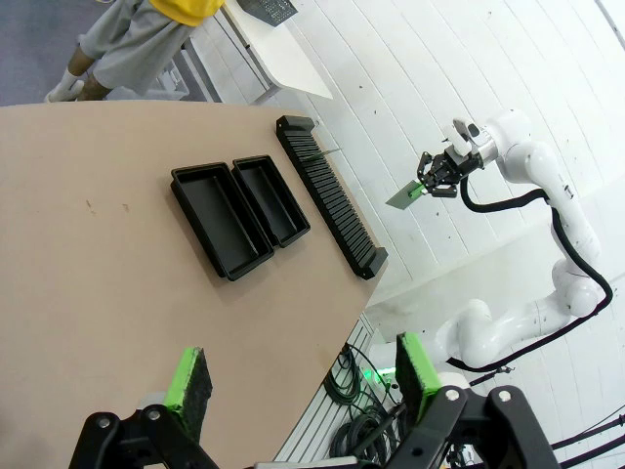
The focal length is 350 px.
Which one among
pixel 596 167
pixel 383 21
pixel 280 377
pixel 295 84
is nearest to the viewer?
pixel 280 377

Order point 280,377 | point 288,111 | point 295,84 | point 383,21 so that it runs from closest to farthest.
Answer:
point 280,377 → point 288,111 → point 295,84 → point 383,21

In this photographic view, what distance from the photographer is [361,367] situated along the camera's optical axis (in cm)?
100.2

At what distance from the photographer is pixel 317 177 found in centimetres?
93.9

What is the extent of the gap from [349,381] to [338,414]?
0.382 feet

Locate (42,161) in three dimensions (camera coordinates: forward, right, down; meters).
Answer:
(0.341, -0.334, -0.096)

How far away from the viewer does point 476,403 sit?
0.09 metres

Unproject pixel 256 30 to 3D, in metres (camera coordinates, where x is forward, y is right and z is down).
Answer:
(1.171, -0.209, -0.793)

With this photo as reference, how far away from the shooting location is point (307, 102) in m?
2.12

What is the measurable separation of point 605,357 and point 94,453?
267.6 centimetres

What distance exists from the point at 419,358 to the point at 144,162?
0.50m

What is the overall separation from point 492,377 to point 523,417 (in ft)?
7.96

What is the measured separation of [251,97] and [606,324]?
282.9cm

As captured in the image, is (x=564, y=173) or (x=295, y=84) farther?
(x=564, y=173)

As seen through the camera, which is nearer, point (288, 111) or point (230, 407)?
point (230, 407)

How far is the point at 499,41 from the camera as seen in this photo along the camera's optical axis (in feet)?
5.15

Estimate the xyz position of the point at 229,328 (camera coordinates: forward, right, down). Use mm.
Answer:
(497, -119, 131)

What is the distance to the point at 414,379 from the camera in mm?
111

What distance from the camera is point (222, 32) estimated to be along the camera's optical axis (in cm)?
222.1

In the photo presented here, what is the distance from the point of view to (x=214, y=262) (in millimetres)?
519

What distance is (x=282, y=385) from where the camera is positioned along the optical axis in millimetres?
528

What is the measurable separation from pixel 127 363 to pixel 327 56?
6.904ft

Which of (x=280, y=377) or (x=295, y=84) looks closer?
(x=280, y=377)
